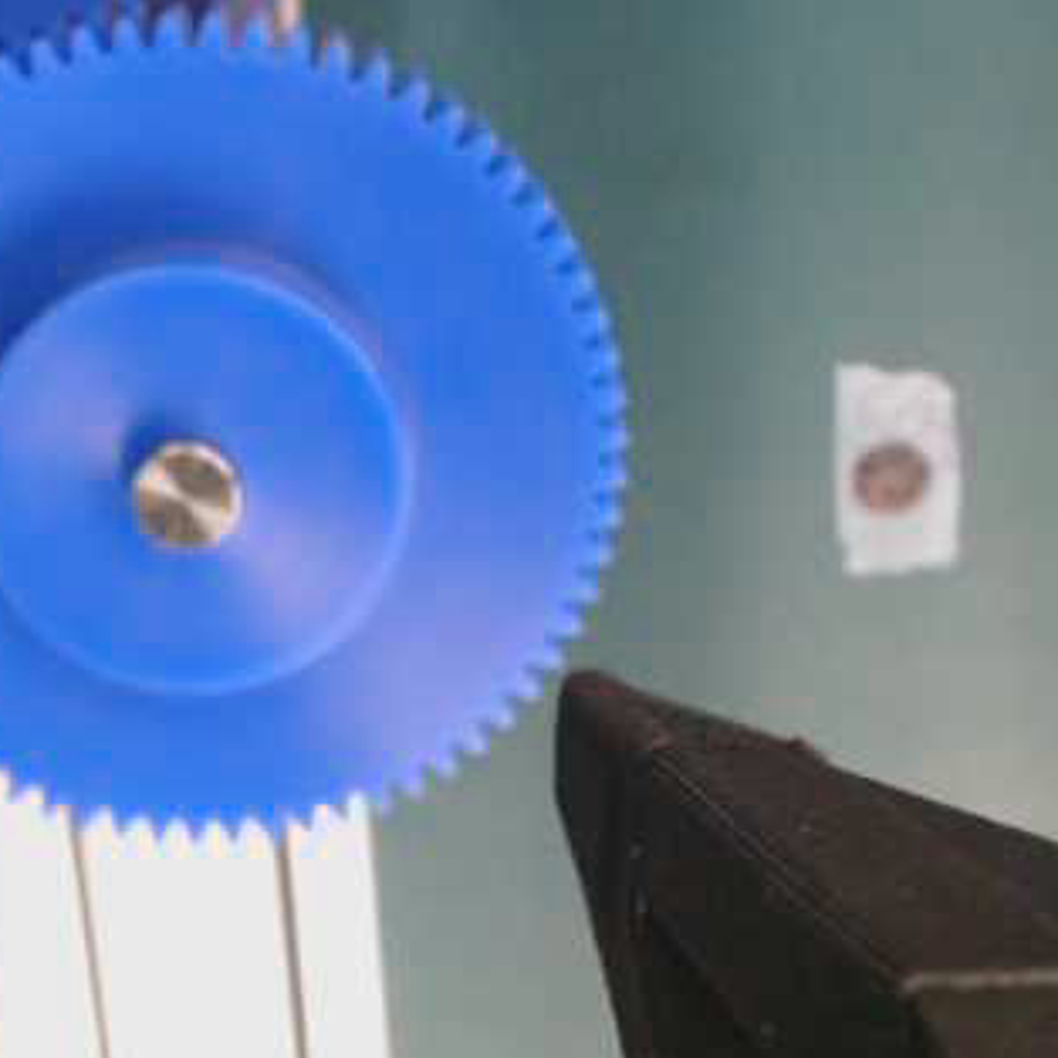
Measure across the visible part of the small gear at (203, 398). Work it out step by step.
True size ≈ 8.0 cm
Edge pixels: (134, 818), (265, 31)
Apparent size = √((265 − 134)² + (818 − 31)²) = 798 px
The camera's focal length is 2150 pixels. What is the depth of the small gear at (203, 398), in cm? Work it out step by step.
Depth = focal length × true size / apparent size = 2150 × 8.0 / 798 = 21.6 cm
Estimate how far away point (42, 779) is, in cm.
22.3
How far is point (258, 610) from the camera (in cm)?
20.9
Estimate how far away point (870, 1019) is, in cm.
10.4
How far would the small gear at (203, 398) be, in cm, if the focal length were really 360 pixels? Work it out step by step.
Depth = focal length × true size / apparent size = 360 × 8.0 / 798 = 3.6 cm
